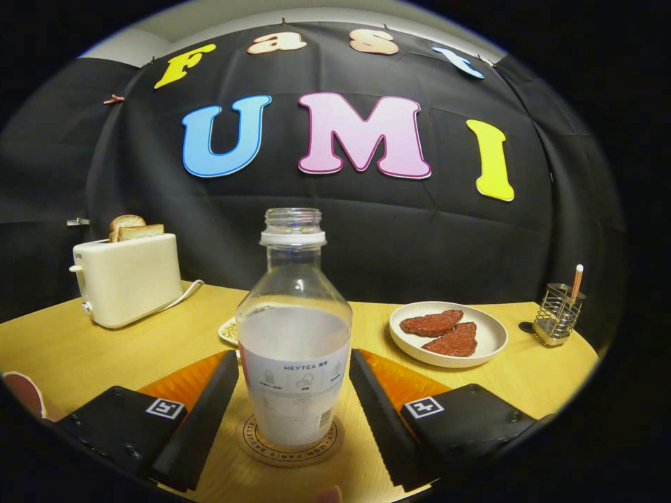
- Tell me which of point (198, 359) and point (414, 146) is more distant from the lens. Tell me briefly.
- Farther: point (414, 146)
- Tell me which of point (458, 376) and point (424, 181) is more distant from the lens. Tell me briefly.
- Farther: point (424, 181)
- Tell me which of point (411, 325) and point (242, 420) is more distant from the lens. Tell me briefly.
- Farther: point (411, 325)
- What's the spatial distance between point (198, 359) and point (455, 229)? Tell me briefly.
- Around 24.5 inches.
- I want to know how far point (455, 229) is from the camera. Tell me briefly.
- Close to 21.4 inches.
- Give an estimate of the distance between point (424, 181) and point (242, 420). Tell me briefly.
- About 24.5 inches, straight-line.
